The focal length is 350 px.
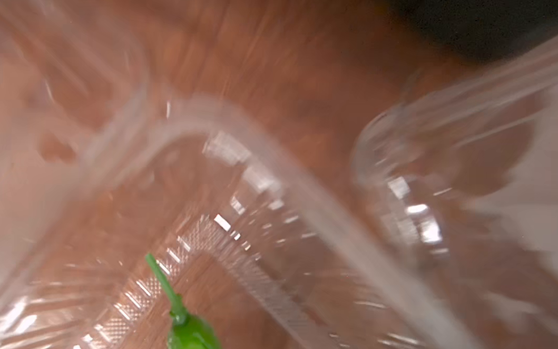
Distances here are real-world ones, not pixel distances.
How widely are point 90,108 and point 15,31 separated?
0.043 metres

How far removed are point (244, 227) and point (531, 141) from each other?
127 millimetres

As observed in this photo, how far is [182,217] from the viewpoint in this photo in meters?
0.137

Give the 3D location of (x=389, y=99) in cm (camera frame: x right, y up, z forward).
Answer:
(4.4, 2.8, 16.4)

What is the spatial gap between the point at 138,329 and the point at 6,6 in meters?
0.134

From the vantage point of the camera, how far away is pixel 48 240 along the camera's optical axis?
0.408ft

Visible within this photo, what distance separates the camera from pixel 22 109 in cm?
13.2

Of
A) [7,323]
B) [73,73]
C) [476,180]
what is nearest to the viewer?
[7,323]

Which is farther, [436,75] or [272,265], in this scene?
[436,75]

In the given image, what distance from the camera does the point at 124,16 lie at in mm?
148

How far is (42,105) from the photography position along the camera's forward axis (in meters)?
0.134

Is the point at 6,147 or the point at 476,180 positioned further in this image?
the point at 476,180

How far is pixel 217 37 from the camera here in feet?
0.505

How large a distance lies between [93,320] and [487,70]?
190mm

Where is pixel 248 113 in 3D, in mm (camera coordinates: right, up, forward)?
(-13, 23, 151)

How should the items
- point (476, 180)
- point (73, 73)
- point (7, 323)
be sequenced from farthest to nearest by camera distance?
point (476, 180) → point (73, 73) → point (7, 323)

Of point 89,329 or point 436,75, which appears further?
point 436,75

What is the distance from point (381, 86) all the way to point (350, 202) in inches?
1.88

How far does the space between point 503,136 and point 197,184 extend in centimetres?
13.0

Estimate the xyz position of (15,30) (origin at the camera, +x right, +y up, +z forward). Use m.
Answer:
(-0.108, 0.055, 0.137)

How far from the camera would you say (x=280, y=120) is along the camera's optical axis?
0.501 feet

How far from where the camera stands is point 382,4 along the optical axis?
0.545 ft

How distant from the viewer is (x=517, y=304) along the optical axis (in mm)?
158
